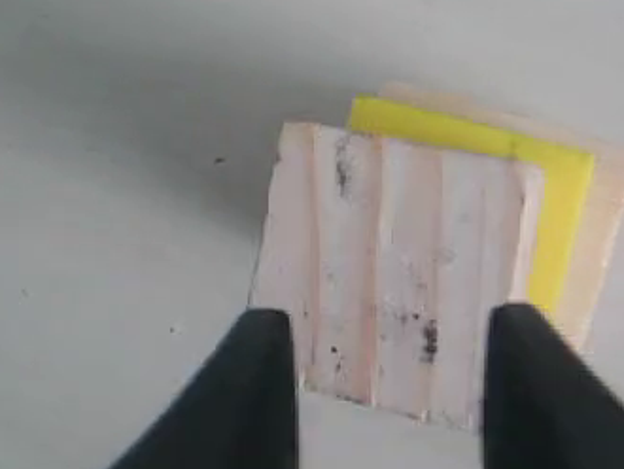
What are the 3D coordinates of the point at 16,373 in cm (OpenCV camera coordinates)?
(-12.4, 5.7, 41.8)

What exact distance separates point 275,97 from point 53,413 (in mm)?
162

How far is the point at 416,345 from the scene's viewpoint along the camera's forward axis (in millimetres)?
177

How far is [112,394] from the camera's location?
1.331 feet

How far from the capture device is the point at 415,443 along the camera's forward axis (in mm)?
370

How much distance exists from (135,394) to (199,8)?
0.532 feet

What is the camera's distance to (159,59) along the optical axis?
1.296 feet

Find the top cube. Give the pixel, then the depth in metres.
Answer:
[394,229], 0.178 metres

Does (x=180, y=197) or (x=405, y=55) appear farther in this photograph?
(x=180, y=197)

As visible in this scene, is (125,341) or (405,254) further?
(125,341)

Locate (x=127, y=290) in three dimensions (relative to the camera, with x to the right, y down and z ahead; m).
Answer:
(-0.076, 0.022, 0.403)

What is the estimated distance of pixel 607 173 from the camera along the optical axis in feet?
0.879

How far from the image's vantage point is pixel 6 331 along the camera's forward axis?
1.374ft

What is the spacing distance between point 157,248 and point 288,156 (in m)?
0.225

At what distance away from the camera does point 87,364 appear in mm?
408

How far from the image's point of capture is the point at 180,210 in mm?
395

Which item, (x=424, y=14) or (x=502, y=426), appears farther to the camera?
(x=424, y=14)

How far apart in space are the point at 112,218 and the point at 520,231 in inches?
10.30
